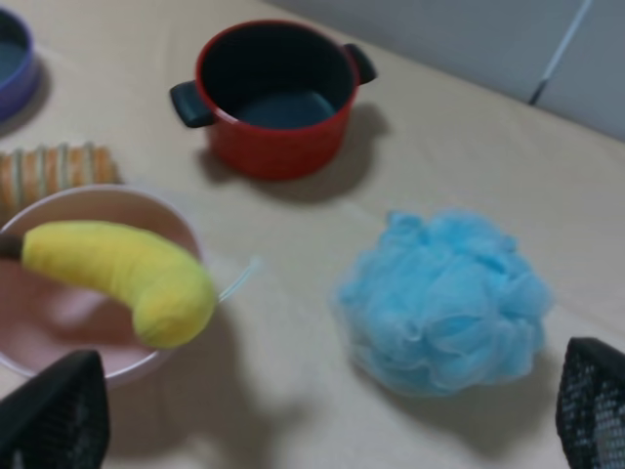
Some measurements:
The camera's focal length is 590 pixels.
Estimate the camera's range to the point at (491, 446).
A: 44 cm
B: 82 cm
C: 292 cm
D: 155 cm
A: 44 cm
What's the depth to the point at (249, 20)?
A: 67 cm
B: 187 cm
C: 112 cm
A: 67 cm
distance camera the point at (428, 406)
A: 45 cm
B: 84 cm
A: 45 cm
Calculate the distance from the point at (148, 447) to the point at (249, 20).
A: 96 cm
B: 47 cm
B: 47 cm
